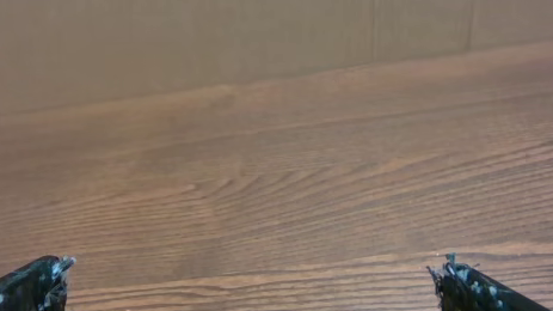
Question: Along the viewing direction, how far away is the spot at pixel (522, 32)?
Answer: around 23.5 inches

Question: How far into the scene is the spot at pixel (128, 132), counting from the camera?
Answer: around 20.4 inches

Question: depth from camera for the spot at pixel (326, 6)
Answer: around 22.1 inches

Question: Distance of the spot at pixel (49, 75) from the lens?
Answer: around 23.6 inches

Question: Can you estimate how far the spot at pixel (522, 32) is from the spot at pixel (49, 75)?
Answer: around 29.1 inches

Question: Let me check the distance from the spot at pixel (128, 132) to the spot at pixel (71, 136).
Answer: around 3.5 inches

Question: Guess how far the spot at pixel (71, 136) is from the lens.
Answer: around 20.9 inches

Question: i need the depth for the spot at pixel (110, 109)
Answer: around 23.3 inches

